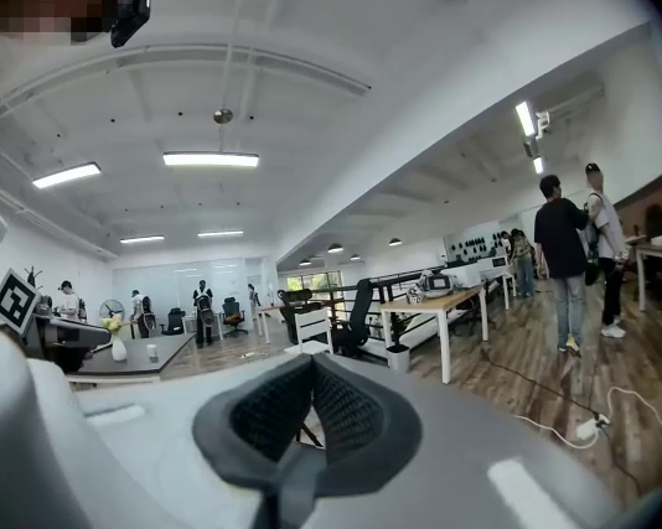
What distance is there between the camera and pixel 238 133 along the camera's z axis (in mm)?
2456

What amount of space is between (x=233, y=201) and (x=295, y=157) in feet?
7.484

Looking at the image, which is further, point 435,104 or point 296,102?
point 296,102

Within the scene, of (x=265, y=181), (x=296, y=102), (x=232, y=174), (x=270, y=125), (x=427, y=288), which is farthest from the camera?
(x=265, y=181)

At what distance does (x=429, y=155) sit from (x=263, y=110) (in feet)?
7.770

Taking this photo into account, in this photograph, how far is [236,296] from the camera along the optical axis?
5.315m

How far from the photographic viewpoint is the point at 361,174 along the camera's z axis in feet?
7.679

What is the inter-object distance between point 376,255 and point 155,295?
24.868ft

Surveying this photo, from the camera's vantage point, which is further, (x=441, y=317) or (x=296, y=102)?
(x=296, y=102)

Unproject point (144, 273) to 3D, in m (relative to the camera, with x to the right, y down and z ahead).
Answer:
(-5.431, 0.279, 3.952)

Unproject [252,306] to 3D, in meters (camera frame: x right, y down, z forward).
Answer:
(-2.496, 1.362, 5.557)

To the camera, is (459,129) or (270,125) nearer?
(459,129)

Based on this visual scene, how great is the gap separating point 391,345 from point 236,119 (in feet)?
12.473

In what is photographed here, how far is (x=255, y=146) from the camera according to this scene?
2.885 meters

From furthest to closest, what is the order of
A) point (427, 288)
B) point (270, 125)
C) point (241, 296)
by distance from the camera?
point (241, 296)
point (270, 125)
point (427, 288)

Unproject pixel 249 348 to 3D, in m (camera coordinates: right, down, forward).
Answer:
(-1.639, 1.746, 3.423)

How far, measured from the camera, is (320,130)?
9.353 feet

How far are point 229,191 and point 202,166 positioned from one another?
1.148 meters

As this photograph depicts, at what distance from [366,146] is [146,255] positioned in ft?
20.772

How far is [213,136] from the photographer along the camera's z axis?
7.690 feet

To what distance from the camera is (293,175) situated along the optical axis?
13.326ft

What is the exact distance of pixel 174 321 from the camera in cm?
398.2

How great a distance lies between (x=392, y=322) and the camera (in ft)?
7.977
